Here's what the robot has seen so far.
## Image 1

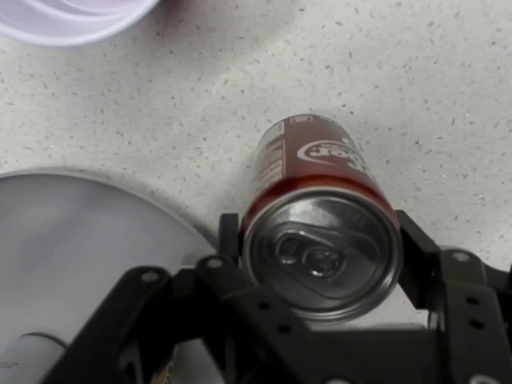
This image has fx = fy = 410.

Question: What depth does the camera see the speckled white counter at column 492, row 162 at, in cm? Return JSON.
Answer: {"answer_cm": 26.6}

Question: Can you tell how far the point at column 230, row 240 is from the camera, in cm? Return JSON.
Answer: {"answer_cm": 14.5}

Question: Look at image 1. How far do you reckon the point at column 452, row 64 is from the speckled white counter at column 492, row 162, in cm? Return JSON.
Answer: {"answer_cm": 7.0}

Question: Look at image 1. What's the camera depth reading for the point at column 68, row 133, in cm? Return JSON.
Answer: {"answer_cm": 26.1}

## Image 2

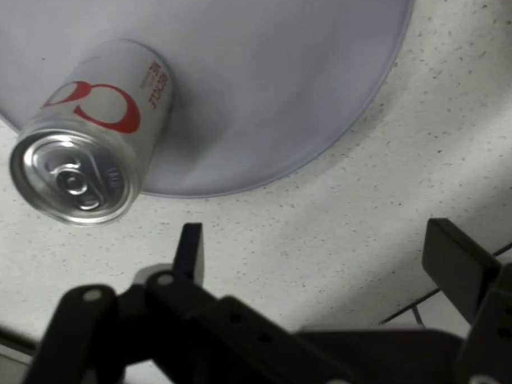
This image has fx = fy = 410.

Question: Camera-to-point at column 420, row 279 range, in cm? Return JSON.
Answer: {"answer_cm": 38.6}

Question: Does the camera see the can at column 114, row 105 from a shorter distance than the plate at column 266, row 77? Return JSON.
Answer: {"answer": true}

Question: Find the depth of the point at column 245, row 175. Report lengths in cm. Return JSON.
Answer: {"answer_cm": 29.5}

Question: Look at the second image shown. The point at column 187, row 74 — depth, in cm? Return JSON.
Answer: {"answer_cm": 25.6}

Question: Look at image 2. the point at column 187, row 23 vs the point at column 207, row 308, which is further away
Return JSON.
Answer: {"answer": "point at column 187, row 23"}

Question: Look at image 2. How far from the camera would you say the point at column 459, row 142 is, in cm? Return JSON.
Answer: {"answer_cm": 29.6}

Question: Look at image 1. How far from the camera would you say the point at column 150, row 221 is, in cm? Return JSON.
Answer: {"answer_cm": 27.9}

